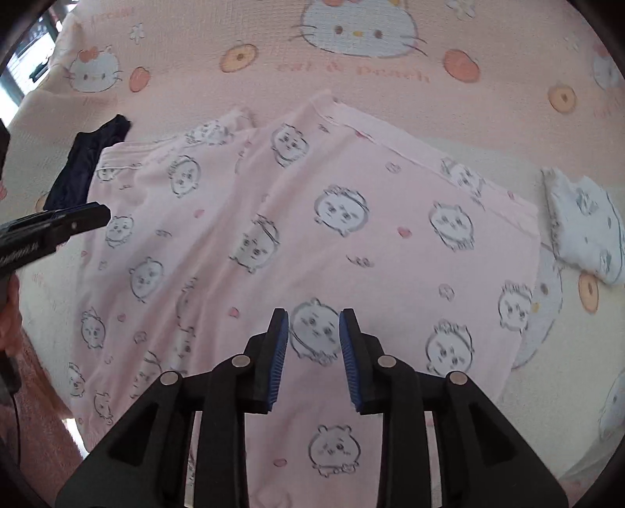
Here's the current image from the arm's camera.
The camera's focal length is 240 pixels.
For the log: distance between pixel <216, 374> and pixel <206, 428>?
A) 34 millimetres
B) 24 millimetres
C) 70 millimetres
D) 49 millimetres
B)
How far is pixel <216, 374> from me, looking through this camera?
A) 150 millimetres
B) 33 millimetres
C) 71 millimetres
C)
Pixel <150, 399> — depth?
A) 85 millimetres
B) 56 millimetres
B)
